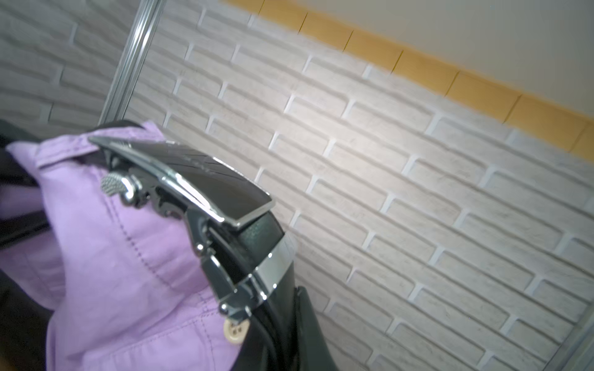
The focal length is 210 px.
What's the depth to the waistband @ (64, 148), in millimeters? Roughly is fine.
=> 103 millimetres
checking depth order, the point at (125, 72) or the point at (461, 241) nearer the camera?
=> The point at (461, 241)
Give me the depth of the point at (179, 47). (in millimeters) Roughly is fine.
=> 621 millimetres
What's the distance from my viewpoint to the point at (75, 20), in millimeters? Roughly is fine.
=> 512 millimetres
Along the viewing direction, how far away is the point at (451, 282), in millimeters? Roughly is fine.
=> 477 millimetres
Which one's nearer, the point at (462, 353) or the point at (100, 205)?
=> The point at (100, 205)
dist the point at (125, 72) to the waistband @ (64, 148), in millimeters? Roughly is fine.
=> 745 millimetres
